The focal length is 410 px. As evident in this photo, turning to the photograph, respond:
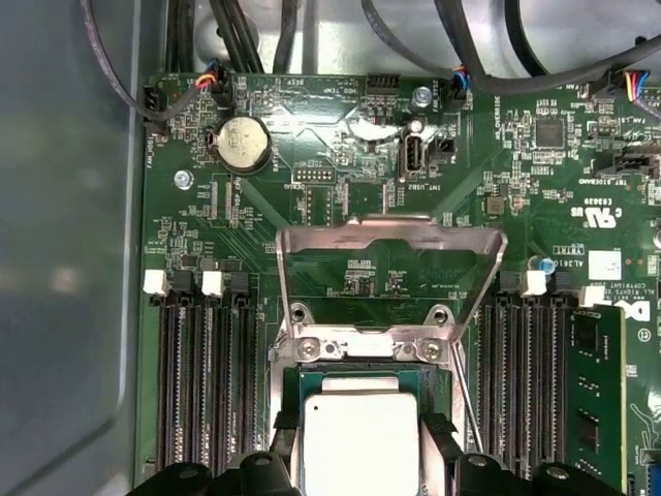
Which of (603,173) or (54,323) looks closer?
(54,323)

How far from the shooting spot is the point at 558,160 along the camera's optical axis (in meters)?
0.164

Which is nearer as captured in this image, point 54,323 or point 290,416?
point 54,323

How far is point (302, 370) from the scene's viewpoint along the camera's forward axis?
153 mm

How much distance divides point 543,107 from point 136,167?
164mm

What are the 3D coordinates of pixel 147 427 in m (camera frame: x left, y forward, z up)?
(0.071, 0.158, -0.067)

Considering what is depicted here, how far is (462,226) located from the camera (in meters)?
0.164

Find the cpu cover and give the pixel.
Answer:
(394,224)

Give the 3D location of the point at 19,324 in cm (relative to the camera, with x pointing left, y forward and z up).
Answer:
(7.7, 10.1, -1.8)

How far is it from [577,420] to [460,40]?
139 millimetres

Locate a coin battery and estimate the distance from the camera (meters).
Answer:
(244, 142), 0.157 meters

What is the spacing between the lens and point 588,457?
14.2cm

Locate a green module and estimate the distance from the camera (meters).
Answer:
(594, 393), 0.140 meters

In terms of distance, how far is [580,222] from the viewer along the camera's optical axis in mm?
163

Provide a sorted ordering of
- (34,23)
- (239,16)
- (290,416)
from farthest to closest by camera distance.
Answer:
(239,16) → (290,416) → (34,23)

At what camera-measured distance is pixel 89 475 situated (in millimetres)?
133

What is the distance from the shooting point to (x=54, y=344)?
114 mm

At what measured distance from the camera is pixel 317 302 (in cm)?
16.1

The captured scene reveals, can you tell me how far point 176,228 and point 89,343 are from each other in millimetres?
52

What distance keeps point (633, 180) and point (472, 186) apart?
6.6 centimetres
